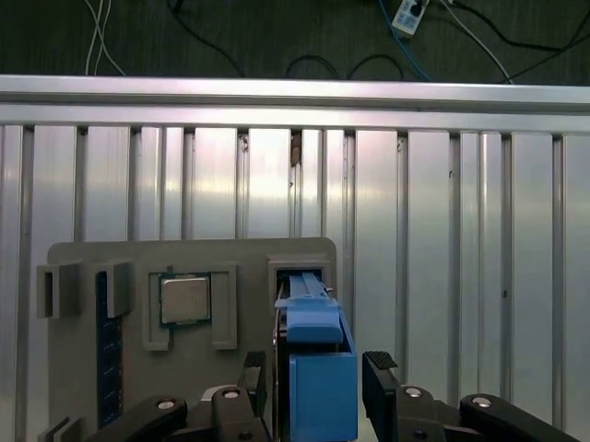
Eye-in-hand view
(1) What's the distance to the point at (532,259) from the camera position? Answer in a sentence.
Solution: The camera sees the point at (532,259) at a depth of 10.8 in.
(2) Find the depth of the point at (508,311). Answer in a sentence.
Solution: As far as I can tell, the point at (508,311) is 10.9 in from the camera.
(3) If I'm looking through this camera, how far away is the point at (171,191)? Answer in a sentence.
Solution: The distance from the camera to the point at (171,191) is 10.7 in.
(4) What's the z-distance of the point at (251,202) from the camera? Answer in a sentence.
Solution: The distance between the camera and the point at (251,202) comes out to 10.7 in.
